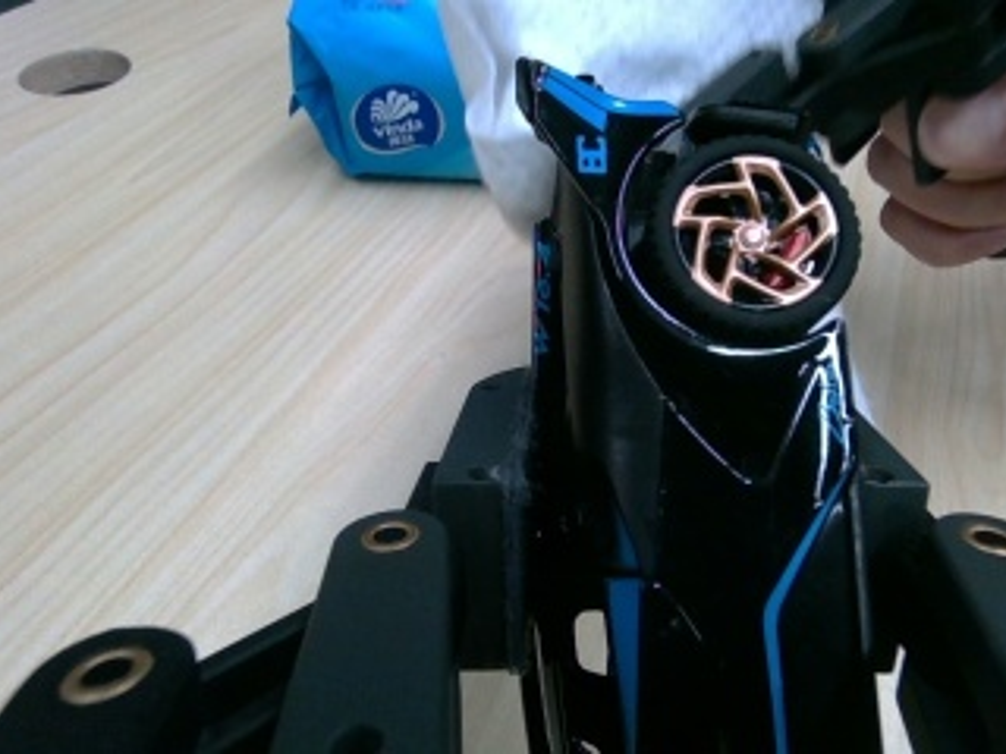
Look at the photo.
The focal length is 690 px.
**Taking max over x of the image's centre point and the wheel at pixel (746,259), which would be picked, the object or the centre?**
the object

**For an observer opposite the camera and looking at it, does the wipe at pixel (378,92) appear to the left of the wheel at pixel (746,259)?**
no

**Assuming identical actual sizes, which would cover fewer pixels: the wipe at pixel (378,92) or the wheel at pixel (746,259)?**
the wipe

**If your eyes travel down the frame, which of the wipe at pixel (378,92) or the wheel at pixel (746,259) is the final one they meet?**
the wheel

**Is it correct to say that the wipe at pixel (378,92) sits nearer to the camera than the wheel at pixel (746,259)?**
no

**Which of the wheel at pixel (746,259) or the wipe at pixel (378,92) leaves more empty space between itself and the top of the image?**
the wheel

